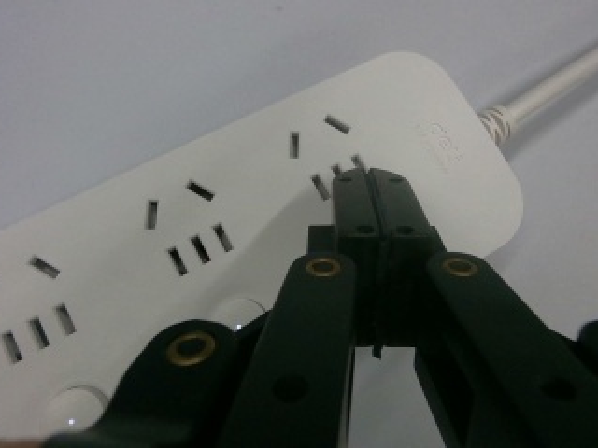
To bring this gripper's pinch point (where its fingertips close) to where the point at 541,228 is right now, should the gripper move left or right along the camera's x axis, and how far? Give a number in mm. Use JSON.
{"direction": "right", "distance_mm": 69}

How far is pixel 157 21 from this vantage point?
0.163 meters

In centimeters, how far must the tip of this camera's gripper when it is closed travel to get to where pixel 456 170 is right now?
3.1

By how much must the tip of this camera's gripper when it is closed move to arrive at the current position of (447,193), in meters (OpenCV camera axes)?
(0.022, -0.011, 0.003)

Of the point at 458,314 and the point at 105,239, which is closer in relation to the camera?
the point at 458,314

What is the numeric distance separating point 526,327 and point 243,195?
7.7 centimetres

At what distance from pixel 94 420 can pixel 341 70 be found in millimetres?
137

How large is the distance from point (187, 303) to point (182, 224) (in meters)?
0.021

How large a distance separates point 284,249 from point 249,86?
0.076 metres

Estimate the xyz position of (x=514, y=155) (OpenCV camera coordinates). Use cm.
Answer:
(8.3, -2.6, 14.9)

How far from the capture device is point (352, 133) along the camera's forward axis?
0.117 m

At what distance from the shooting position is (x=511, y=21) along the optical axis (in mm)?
163

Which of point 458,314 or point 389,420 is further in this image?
point 389,420

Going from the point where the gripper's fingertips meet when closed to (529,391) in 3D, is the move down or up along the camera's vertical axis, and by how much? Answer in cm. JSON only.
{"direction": "down", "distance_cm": 1.9}

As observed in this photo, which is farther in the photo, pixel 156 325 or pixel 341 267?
pixel 156 325

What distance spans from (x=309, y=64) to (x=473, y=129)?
0.072 meters

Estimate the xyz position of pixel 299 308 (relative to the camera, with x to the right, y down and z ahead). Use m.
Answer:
(0.000, 0.014, 0.066)

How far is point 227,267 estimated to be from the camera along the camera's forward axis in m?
0.108

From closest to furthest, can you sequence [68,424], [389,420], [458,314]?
[458,314], [68,424], [389,420]

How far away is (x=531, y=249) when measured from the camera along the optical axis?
5.54 inches

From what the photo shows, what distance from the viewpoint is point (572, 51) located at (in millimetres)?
160

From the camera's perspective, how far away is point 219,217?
0.365 ft

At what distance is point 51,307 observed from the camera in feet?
0.345

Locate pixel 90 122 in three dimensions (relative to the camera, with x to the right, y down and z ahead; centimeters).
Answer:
(-7.4, -3.7, 15.3)

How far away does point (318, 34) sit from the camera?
0.530 feet

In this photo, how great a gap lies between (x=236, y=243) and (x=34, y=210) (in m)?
0.081

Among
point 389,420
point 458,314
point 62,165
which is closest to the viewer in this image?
point 458,314
